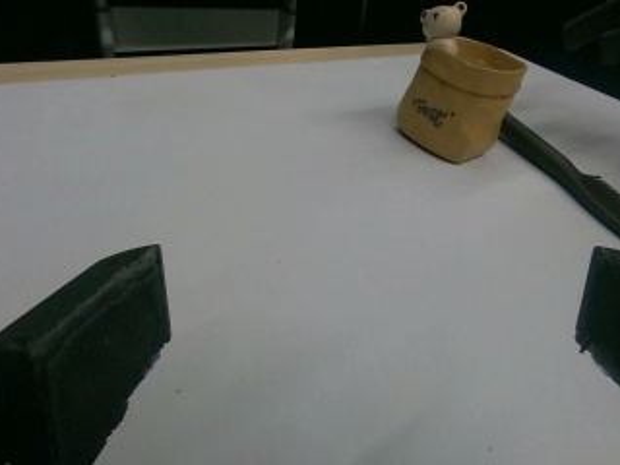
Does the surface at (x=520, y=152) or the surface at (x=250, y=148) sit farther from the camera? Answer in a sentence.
The farther one is the surface at (x=520, y=152).
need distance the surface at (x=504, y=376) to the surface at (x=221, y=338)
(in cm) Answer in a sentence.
The distance is about 12.8 centimeters.
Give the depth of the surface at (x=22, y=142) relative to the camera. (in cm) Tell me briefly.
About 26.8 centimeters from the camera.
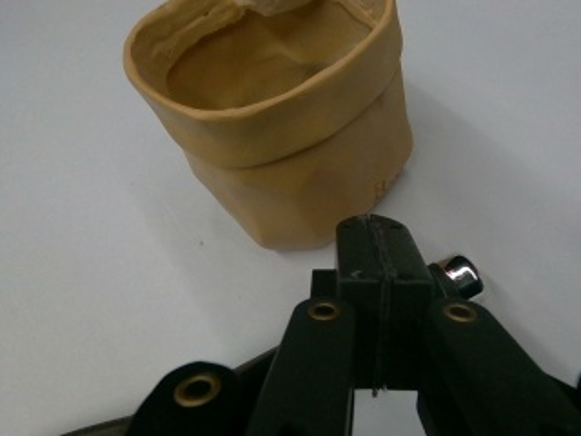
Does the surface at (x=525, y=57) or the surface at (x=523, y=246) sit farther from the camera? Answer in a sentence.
The farther one is the surface at (x=525, y=57).
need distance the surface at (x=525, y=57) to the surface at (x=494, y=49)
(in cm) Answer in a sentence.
The distance is about 1.6 centimeters.
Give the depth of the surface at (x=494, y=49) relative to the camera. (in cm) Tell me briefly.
About 19.4 centimeters from the camera.
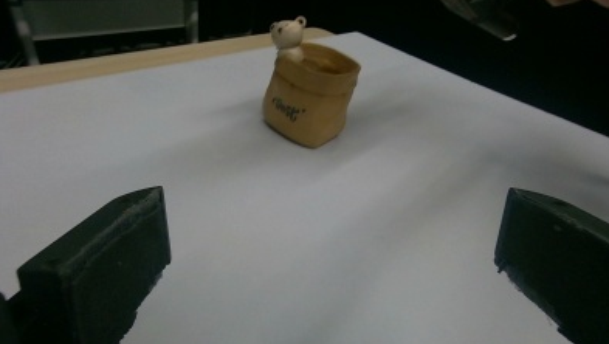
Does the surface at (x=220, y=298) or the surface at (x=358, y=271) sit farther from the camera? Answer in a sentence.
The farther one is the surface at (x=358, y=271).
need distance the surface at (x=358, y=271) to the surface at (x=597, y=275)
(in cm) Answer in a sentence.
The distance is about 17.1 centimeters.
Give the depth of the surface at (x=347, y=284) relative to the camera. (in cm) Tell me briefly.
About 21.8 centimeters from the camera.
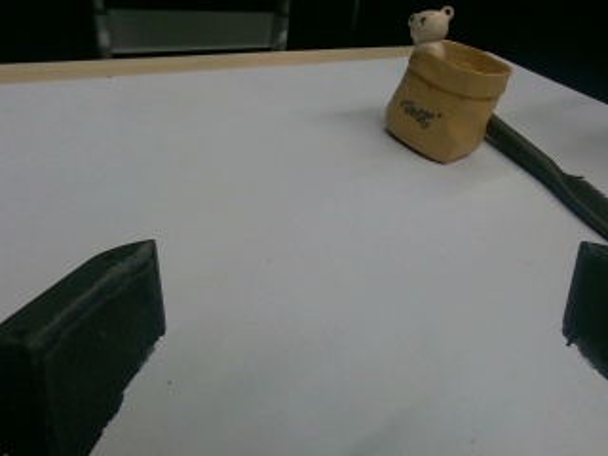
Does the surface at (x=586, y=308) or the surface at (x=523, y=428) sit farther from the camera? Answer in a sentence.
The farther one is the surface at (x=523, y=428).
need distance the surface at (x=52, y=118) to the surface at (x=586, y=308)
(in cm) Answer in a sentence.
The distance is about 33.0 centimeters.
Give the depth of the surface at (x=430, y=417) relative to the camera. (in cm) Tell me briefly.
About 16.7 centimeters from the camera.
